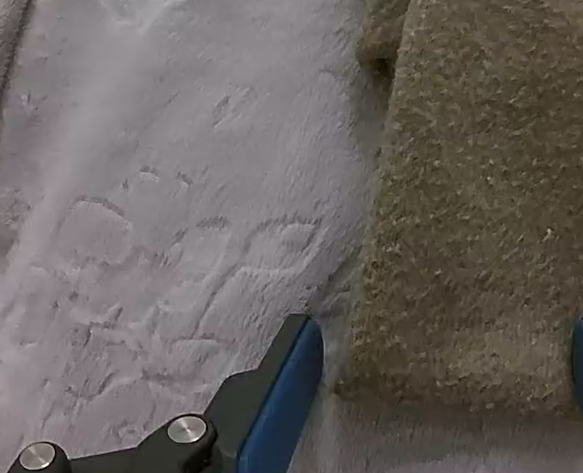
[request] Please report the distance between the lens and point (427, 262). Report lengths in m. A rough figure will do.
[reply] 0.11 meters.
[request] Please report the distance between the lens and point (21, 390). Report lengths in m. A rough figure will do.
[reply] 0.14 meters.
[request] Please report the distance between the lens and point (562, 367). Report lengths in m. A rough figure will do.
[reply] 0.11 meters.
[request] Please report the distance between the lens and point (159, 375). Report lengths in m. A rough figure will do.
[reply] 0.14 meters.
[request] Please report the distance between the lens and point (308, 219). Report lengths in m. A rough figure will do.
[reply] 0.13 meters.
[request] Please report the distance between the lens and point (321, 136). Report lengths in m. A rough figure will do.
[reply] 0.14 meters.
